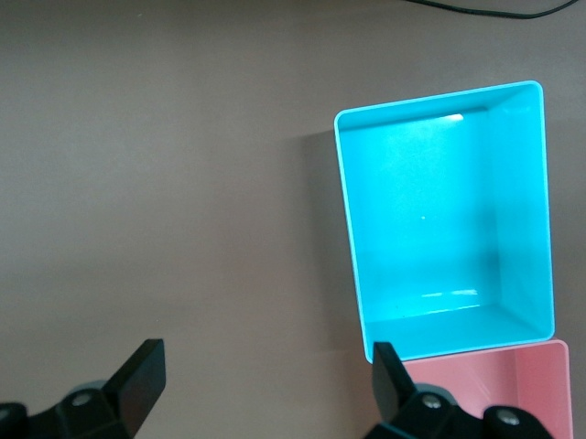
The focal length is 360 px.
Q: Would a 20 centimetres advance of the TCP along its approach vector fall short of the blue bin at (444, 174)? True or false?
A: true
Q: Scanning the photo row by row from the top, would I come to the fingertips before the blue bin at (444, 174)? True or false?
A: False.
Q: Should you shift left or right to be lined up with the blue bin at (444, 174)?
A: Right for the blue bin at (444, 174).
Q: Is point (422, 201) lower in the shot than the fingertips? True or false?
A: False.
